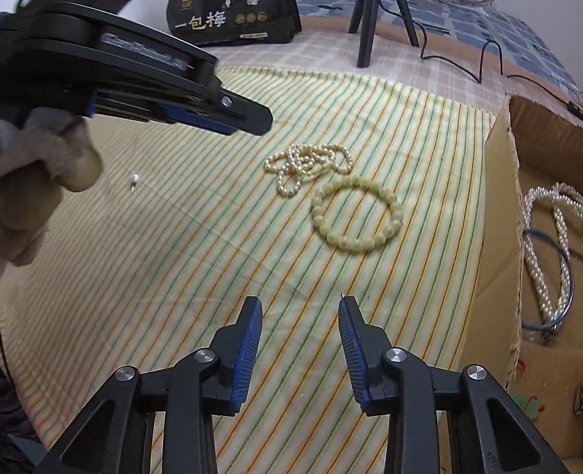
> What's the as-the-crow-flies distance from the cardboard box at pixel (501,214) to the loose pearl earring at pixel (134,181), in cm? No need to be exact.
They're about 29 cm apart.
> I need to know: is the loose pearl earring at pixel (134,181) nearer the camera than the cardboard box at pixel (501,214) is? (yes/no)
no
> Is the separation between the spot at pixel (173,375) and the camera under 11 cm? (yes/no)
yes
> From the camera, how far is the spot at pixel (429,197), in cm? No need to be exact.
The depth is 17 cm.
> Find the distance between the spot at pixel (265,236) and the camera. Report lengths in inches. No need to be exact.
About 7 in from the camera.
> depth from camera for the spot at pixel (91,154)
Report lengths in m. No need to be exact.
Maybe 0.10 m.
